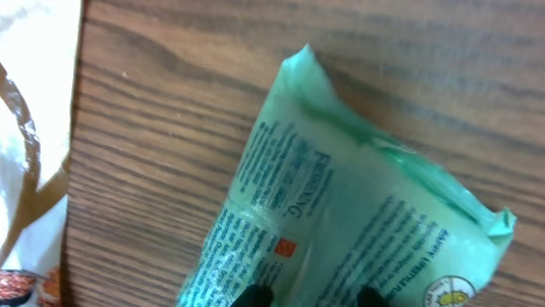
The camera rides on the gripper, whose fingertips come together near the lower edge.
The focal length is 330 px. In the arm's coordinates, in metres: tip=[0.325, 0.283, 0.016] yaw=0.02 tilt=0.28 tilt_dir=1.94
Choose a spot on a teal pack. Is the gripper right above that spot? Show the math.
Teal pack: at (348, 215)
Going straight down, the gripper lands at: (313, 303)
Error right in the picture ≈ 0.010 m
Error up in the picture ≈ 0.026 m
Picture right, in the arm's axes = (cos(yaw), sin(yaw)) = (cos(0.02), sin(0.02)) = (1.000, 0.020)
Picture up, in the arm's axes = (-sin(yaw), cos(yaw)) = (-0.020, 1.000)
Move = error right · picture right + error up · picture up = 0.010 · (1.000, 0.020) + 0.026 · (-0.020, 1.000) = (0.009, 0.026) m
New position = tip + move = (0.325, 0.283) + (0.009, 0.026) = (0.334, 0.309) m
Length of the move = √(0.009² + 0.026²) = 0.028 m
Lined up (within 0.02 m)? 0.028 ≥ 0.02, so no
